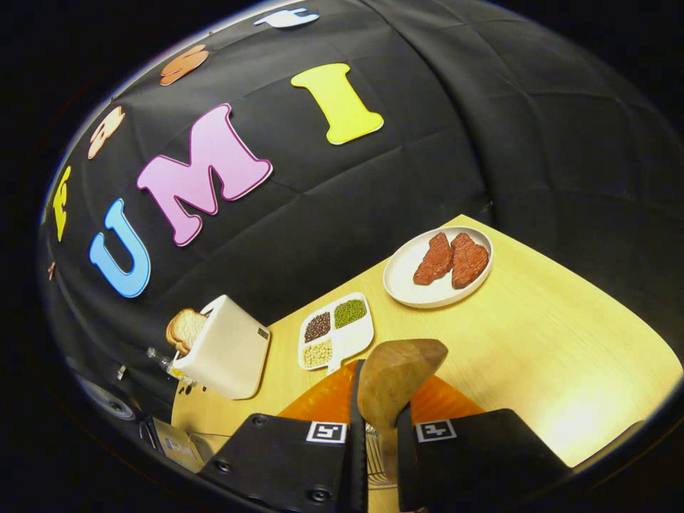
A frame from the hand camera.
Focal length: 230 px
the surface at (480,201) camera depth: 674 millimeters
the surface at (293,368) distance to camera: 374 millimeters
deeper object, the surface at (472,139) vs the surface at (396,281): The surface at (472,139)
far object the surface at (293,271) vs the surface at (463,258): The surface at (293,271)
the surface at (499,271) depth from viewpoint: 294 millimeters
